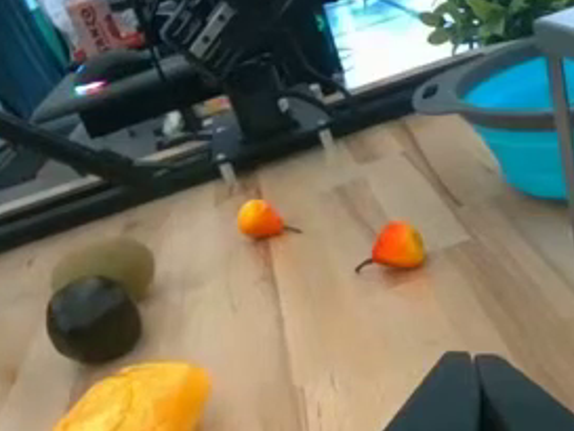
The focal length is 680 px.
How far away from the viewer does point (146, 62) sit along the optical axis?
1.111 meters

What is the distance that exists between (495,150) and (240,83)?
340mm

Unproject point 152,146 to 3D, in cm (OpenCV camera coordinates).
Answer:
(-17.6, -9.2, 98.7)

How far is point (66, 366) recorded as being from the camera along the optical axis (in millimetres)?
484

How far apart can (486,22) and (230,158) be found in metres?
0.289

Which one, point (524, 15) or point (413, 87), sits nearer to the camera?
point (524, 15)

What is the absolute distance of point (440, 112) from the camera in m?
0.445

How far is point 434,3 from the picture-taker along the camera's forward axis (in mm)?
639

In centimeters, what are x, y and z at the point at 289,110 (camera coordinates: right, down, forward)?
(0.6, -11.1, 75.2)

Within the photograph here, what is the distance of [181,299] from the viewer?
0.517 meters

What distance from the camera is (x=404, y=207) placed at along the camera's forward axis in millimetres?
529

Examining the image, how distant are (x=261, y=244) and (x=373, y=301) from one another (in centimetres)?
15.4

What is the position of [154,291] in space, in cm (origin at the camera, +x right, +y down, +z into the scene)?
(-9.7, 5.8, 54.4)

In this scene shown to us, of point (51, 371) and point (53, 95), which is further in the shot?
point (53, 95)

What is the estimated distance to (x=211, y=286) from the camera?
51.8cm

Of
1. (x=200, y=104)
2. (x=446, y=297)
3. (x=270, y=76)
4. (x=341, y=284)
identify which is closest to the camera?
(x=446, y=297)

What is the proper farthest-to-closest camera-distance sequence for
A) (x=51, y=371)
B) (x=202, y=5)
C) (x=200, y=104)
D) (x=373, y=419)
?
(x=200, y=104) → (x=202, y=5) → (x=51, y=371) → (x=373, y=419)

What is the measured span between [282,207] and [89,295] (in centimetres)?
20.3

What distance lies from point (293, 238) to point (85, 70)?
67.4 centimetres

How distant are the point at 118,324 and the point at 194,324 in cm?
4.7

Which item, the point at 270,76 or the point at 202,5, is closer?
the point at 202,5

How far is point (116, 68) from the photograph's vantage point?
3.618ft

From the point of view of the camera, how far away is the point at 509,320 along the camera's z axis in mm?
354
